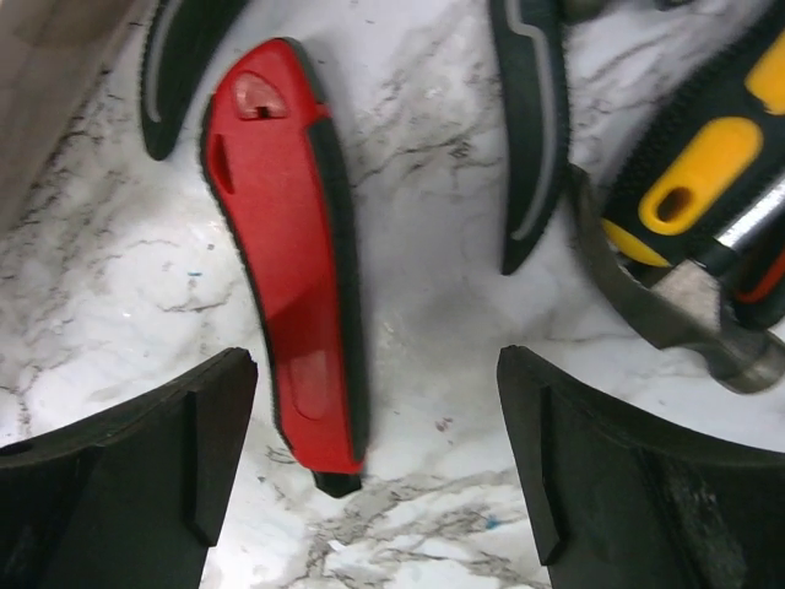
- If I wanted my jaws lined up with the handle at [709, 152], how far would I slide sideways? Reply in plain English.
- 7.6 cm right or so.
- Should the jaws be shifted right to match up with the red cutter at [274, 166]? Write 1 for yes and 0 for no.
- 0
- if the hand moves 7 cm straight ahead, does it still fall short of the red cutter
Write 1 for yes and 0 for no.
- 0
- How far does the hand need to go straight ahead to be even with the handle at [709, 152]? Reply in plain English.
- I'd say 1.1 cm.
